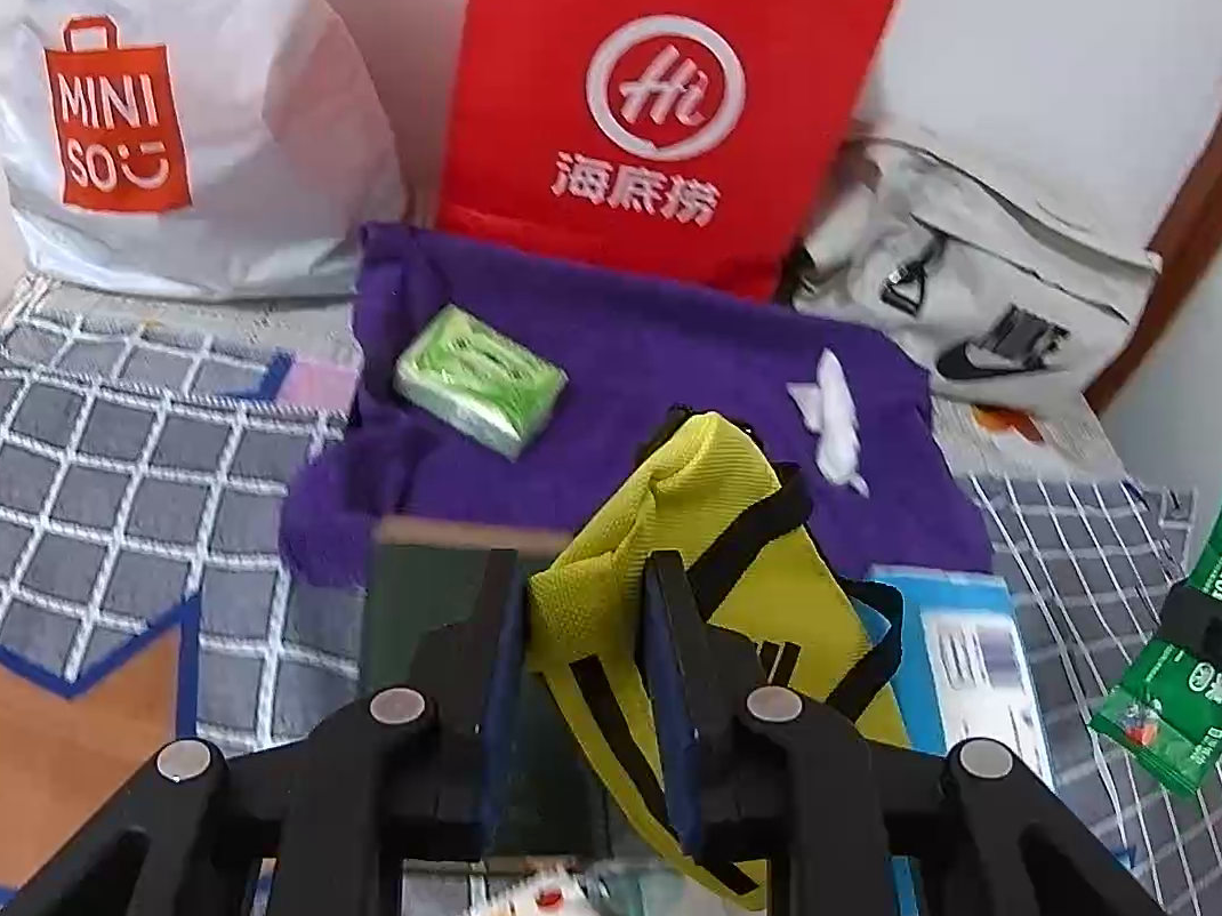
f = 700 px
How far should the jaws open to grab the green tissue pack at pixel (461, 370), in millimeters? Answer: Roughly 54 millimeters.
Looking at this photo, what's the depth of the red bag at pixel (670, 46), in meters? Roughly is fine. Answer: Roughly 0.34 meters.
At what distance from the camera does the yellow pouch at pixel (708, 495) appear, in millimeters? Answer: Roughly 131 millimeters.
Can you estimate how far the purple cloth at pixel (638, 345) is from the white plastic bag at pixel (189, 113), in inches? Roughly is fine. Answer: Roughly 11 inches.
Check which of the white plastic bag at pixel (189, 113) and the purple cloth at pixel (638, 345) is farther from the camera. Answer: The purple cloth.
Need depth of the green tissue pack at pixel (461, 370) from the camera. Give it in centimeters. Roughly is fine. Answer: Roughly 34 centimeters.
